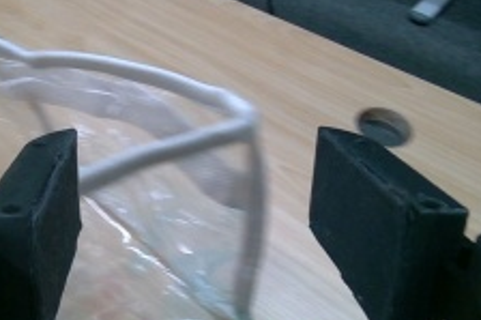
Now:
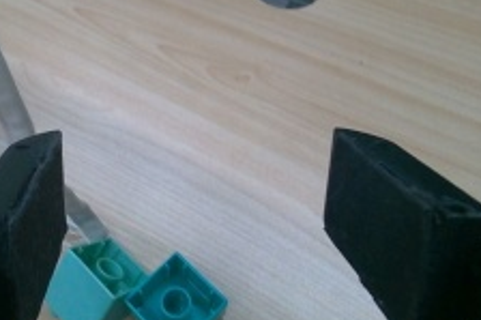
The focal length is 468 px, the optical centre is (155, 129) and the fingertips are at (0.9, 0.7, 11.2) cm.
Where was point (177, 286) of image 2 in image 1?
out of view
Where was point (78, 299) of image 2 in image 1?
out of view
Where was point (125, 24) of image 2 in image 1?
[258, 147]
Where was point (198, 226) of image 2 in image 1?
out of view
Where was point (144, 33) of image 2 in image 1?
[269, 154]
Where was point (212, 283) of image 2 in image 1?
out of view
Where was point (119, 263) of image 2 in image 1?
out of view
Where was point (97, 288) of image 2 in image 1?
out of view
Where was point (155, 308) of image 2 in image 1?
out of view
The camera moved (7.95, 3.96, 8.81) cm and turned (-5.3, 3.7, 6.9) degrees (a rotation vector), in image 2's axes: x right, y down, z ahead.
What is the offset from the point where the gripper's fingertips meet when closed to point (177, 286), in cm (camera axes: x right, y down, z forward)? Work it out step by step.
Same point in image 1: out of view, so can't triangulate
Estimated depth ≈ 20.2 cm
Right of the camera = (x - centre x) × depth / focal length = (177 - 155) × 20.2 / 468 = 0.9 cm
Down from the camera = (y - centre y) × depth / focal length = (286 - 129) × 20.2 / 468 = 6.8 cm
From the fingertips = (right, down, depth) - fingertips = (0.9, 6.8, 20.2) - (0.9, 0.7, 11.2) = (0.0, 6.1, 9.0) cm
Between the fingers? no
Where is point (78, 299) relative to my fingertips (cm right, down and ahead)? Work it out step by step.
Same point in image 1: out of view, so can't triangulate
Estimated depth ≈ 19.9 cm
Right of the camera = (x - centre x) × depth / focal length = (78 - 155) × 19.9 / 468 = -3.3 cm
Down from the camera = (y - centre y) × depth / focal length = (299 - 129) × 19.9 / 468 = 7.2 cm
From the fingertips = (right, down, depth) - fingertips = (-3.3, 7.2, 19.9) - (0.9, 0.7, 11.2) = (-4.2, 6.5, 8.7) cm
Between the fingers? no
